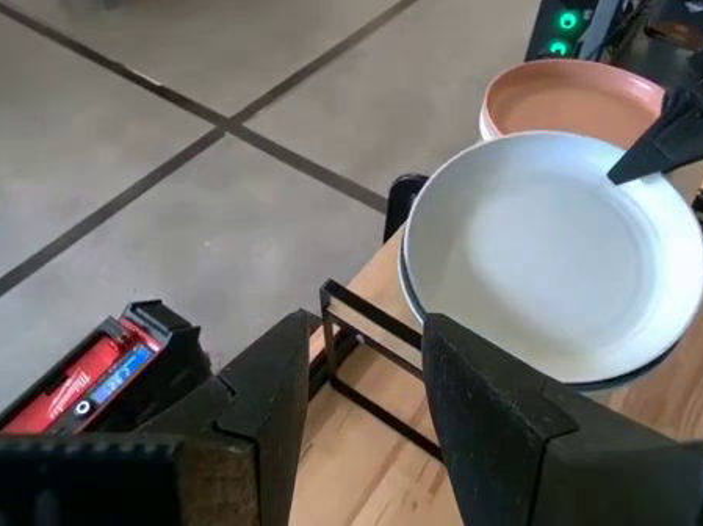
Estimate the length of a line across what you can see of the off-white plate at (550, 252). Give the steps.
Actual span ≈ 19.8 cm
Edges: (422, 191), (695, 311)
Span in pixels = sqrt((695 - 422)^2 + (311 - 191)^2) = 298 px
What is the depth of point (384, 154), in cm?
212.7
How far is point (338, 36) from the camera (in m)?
2.797
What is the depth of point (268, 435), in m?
0.060
